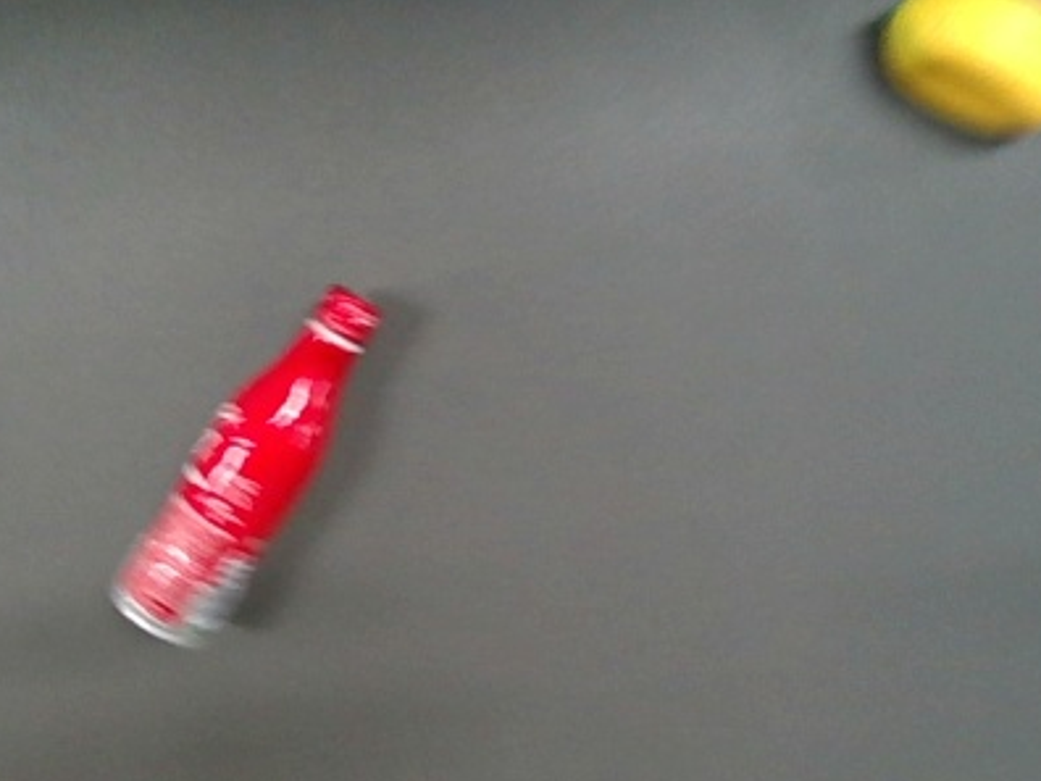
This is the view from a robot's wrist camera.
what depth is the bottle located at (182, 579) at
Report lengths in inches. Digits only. 18.7
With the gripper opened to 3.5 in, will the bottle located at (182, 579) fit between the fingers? Yes
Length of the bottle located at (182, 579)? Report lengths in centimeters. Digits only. 19.1
